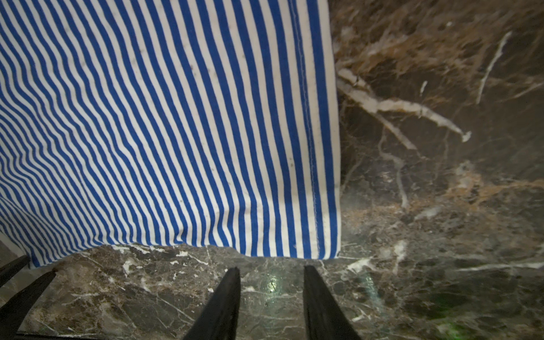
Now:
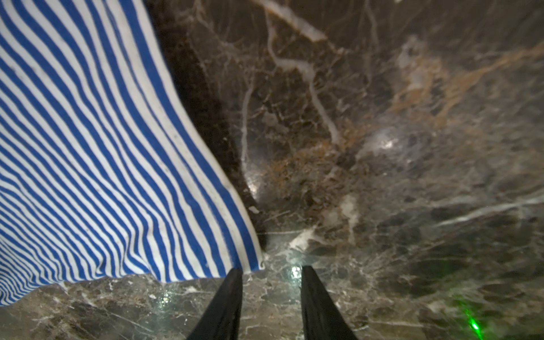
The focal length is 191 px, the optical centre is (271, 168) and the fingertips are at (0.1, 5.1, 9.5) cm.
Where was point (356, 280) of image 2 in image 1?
[389, 300]
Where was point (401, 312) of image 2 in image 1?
[416, 329]
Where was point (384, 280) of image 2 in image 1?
[410, 303]
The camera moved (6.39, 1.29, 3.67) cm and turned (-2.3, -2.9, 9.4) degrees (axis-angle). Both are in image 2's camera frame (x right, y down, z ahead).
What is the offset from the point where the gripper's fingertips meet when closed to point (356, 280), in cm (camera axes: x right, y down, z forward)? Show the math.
Same point in image 1: (389, 300)
Lens distortion: small
Without the rotation = (389, 300) rotated by (2.3, 2.9, -9.4) degrees = (419, 272)
Shift in x = 419 - 356 = 63 px
Pixels from centre = 419 - 271 = 148 px
Depth = (focal length * move right - pixels from centre * move ahead) / shift = (191 * 6.39 - 148 * 3.67) / 63 = (1220.49 - 543.16) / 63 = 677.33 / 63 = 10.8 cm
Right of the camera ≈ 4.8 cm
Down from the camera ≈ 6.0 cm
Offset = (right, down, depth) - fingertips = (4.8, 6.0, 10.8) - (0.1, 5.1, 9.5) = (4.7, 0.9, 1.3) cm
Would the fingertips close on that exact spot? maybe
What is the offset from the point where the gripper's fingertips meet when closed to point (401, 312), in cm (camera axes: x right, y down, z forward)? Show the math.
Same point in image 1: (416, 329)
Lens distortion: small
Without the rotation = (416, 329) rotated by (2.3, 2.9, -9.4) degrees = (452, 296)
Shift in x = 452 - 401 = 51 px
Pixels from centre = 452 - 271 = 181 px
Depth = (focal length * move right - pixels from centre * move ahead) / shift = (191 * 6.39 - 181 * 3.67) / 51 = (1220.49 - 664.27) / 51 = 556.22 / 51 = 10.9 cm
Right of the camera ≈ 7.5 cm
Down from the camera ≈ 7.7 cm
Offset = (right, down, depth) - fingertips = (7.5, 7.7, 10.9) - (0.1, 5.1, 9.5) = (7.4, 2.6, 1.4) cm
Would the fingertips close on that exact spot? no
